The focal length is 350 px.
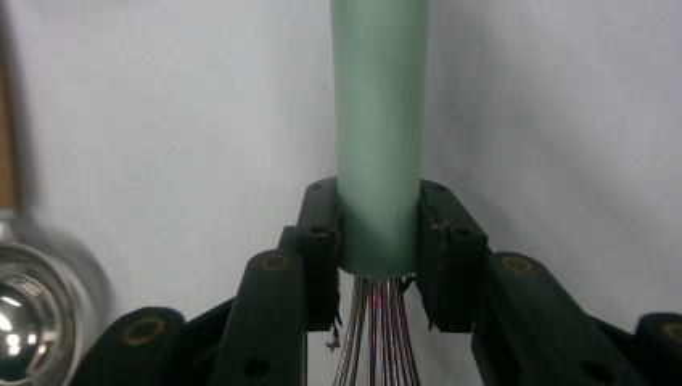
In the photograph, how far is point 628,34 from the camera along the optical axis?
126 millimetres

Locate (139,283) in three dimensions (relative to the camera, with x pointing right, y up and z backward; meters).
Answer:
(-0.086, -0.039, -0.149)

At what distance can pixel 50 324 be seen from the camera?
0.484 feet

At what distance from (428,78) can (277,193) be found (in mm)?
75

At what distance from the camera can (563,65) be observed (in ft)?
0.42

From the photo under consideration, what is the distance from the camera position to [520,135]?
0.13 m

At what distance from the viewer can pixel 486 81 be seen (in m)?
0.13

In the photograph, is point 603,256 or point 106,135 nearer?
point 603,256

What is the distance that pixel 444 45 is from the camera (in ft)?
0.44

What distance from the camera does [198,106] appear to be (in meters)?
0.15

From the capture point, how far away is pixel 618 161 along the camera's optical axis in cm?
12.7

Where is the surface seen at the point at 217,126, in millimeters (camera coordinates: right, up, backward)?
(-51, 27, -145)

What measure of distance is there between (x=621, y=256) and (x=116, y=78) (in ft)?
0.70

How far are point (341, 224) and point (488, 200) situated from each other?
0.228ft

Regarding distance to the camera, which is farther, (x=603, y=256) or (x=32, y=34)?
(x=32, y=34)

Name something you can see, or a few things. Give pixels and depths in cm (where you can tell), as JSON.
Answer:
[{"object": "wires", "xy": [375, 338]}, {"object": "handle", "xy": [380, 121], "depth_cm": 8.3}]

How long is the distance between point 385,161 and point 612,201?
0.327 ft

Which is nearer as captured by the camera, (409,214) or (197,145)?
(409,214)
